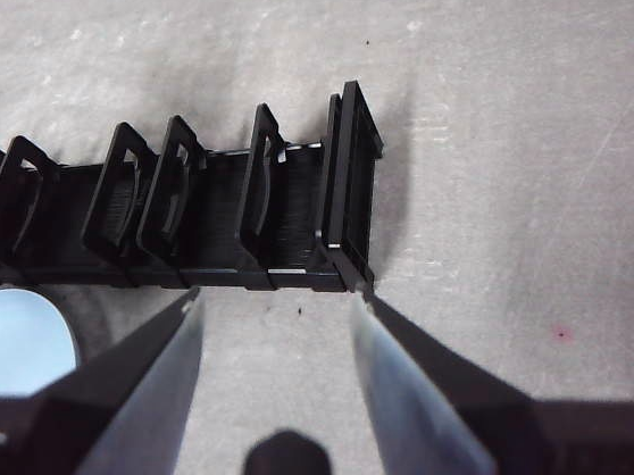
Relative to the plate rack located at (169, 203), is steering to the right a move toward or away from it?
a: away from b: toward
a
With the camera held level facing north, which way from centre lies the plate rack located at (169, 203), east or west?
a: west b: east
a
